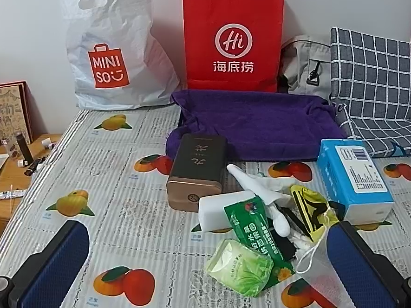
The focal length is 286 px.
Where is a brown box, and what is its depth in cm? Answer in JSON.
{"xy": [197, 169], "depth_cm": 42.1}
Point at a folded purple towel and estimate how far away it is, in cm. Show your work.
Position in the image: (250, 123)
Edge pixels: (178, 125), (343, 130)
Size in pixels = sqrt((343 - 178)**2 + (130 - 125)**2) = 165 px
Actual size ~ 35.2 cm
Depth = focal length * actual size / size in pixels = 286 * 35.2 / 165 = 61.0 cm
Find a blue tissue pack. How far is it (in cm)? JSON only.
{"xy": [355, 182], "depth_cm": 40.3}
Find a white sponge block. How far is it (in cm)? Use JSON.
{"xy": [219, 210], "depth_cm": 38.1}
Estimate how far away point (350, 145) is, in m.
0.478
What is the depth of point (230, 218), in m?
0.375
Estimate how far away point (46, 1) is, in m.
0.657
